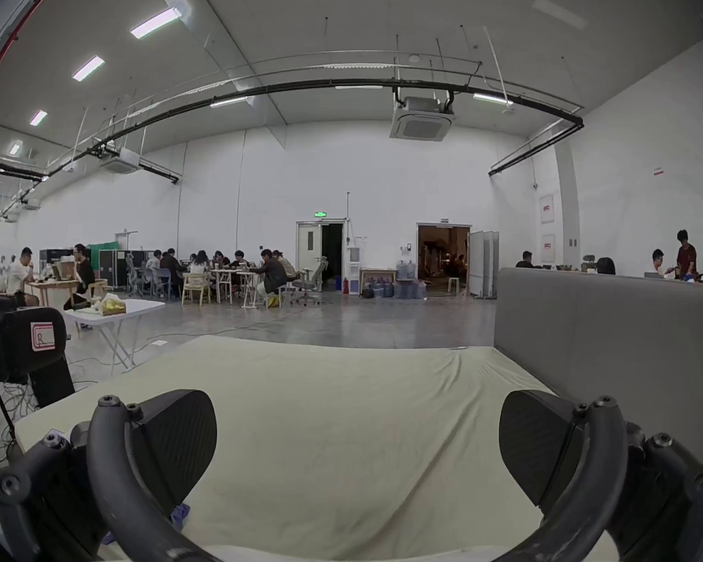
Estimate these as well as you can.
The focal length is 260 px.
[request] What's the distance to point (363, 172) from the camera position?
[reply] 6773 mm.
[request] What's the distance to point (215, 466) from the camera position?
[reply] 528 mm.
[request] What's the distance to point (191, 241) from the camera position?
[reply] 6796 mm.
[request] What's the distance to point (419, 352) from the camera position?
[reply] 1463 mm.
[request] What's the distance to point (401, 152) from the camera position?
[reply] 6660 mm.
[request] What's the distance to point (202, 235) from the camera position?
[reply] 6818 mm.
